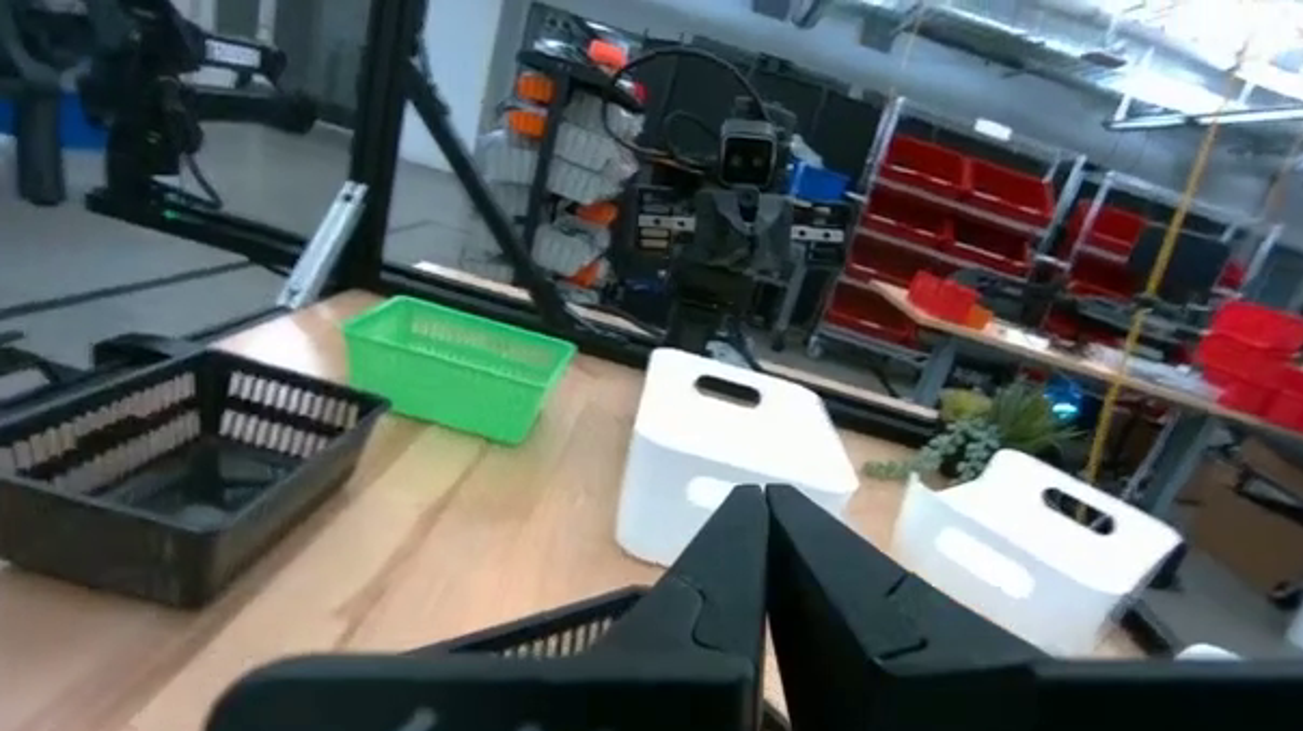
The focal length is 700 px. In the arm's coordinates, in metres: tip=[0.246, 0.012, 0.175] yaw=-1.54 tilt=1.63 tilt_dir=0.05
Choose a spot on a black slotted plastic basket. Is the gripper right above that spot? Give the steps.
Black slotted plastic basket: at (165, 471)
Going straight down, the gripper lands: below the picture
Gap right in the picture ≈ -0.246 m
Gap up in the picture ≈ 0.229 m
Picture right, in the arm's axes = (cos(yaw), sin(yaw)) = (cos(-1.54), sin(-1.54)) = (0.031, -1.000)
Picture up, in the arm's axes = (-sin(yaw), cos(yaw)) = (1.000, 0.031)
Move = gap right · picture right + gap up · picture up = -0.246 · (0.031, -1.000) + 0.229 · (1.000, 0.031) = (0.221, 0.253) m
New position = tip + move = (0.246, 0.012) + (0.221, 0.253) = (0.467, 0.265) m
Length of the move = √(0.221² + 0.253²) = 0.336 m
Lined up (within 0.02 m)? 0.336 ≥ 0.02, so no
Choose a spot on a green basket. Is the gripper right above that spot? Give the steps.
Green basket: at (467, 374)
Going straight down, the gripper lands: below the picture
Gap right in the picture ≈ -0.136 m
Gap up in the picture ≈ 0.356 m
Picture right, in the arm's axes = (cos(yaw), sin(yaw)) = (cos(-1.54), sin(-1.54)) = (0.031, -1.000)
Picture up, in the arm's axes = (-sin(yaw), cos(yaw)) = (1.000, 0.031)
Move = gap right · picture right + gap up · picture up = -0.136 · (0.031, -1.000) + 0.356 · (1.000, 0.031) = (0.352, 0.147) m
New position = tip + move = (0.246, 0.012) + (0.352, 0.147) = (0.598, 0.159) m
Length of the move = √(0.352² + 0.147²) = 0.381 m
Lined up (within 0.02 m)? 0.381 ≥ 0.02, so no
